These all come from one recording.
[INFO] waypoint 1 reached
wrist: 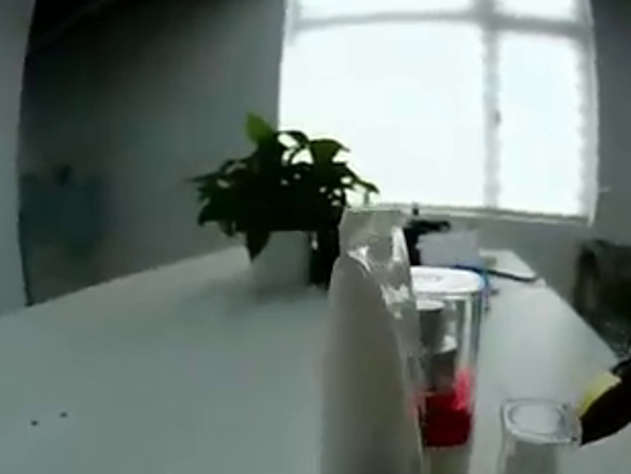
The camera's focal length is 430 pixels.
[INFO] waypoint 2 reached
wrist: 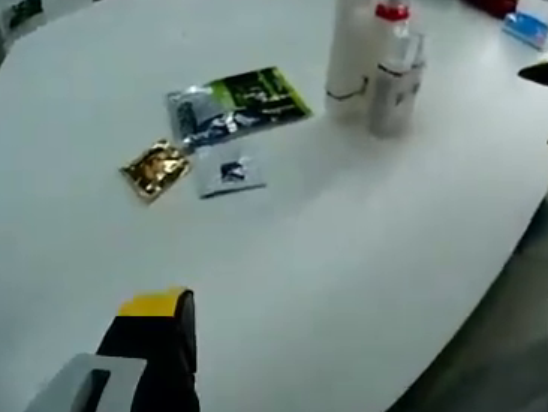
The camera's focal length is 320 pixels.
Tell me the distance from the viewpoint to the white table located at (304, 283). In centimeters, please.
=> Around 24 centimetres.
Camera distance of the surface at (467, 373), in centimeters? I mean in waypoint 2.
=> Around 17 centimetres.
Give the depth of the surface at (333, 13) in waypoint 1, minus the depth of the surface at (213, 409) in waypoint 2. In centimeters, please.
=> 206 centimetres.
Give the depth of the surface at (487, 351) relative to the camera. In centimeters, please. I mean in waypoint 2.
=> Around 18 centimetres.
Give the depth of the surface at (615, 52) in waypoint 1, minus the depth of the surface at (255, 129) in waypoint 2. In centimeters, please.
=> 138 centimetres.
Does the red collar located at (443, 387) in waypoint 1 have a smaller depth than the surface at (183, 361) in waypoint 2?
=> No.
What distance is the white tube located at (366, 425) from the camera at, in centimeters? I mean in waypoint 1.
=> Around 8 centimetres.
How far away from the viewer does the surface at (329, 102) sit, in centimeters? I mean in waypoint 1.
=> Around 229 centimetres.
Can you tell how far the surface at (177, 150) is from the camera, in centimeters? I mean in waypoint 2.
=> Around 33 centimetres.
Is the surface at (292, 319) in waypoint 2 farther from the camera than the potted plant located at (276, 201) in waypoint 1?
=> No.
